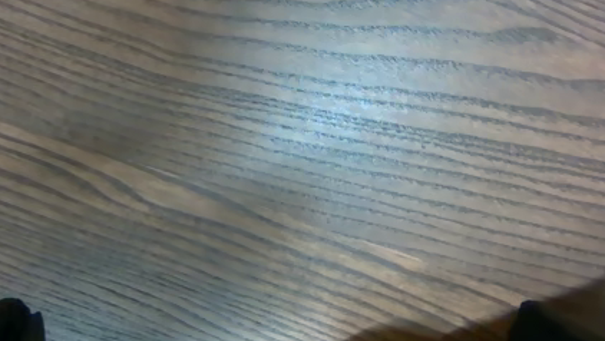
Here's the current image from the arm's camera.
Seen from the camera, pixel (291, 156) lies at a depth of 20.6 cm.
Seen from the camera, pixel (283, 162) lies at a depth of 20.5 cm.
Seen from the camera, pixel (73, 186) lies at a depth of 19.1 cm.
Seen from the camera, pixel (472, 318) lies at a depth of 23.1 cm.
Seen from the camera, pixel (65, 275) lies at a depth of 19.5 cm.
